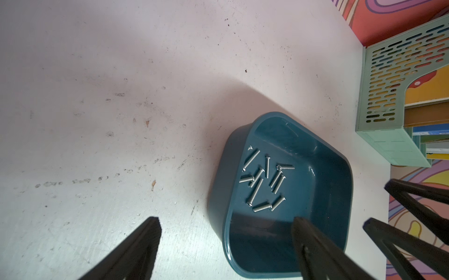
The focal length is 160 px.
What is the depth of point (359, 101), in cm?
44.4
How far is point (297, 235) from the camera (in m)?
0.09
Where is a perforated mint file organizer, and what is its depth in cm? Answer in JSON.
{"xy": [410, 54], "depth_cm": 38.4}
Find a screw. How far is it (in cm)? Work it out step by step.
Location: (259, 184)
Opposite edges: (248, 205), (260, 178)
Apparent span = √((260 − 248)² + (205 − 178)²) = 30 px
Actual span ≈ 4.2 cm
Depth = focal length × actual span / apparent span = 160 × 4.2 / 30 = 22.4 cm
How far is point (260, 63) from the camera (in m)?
0.26
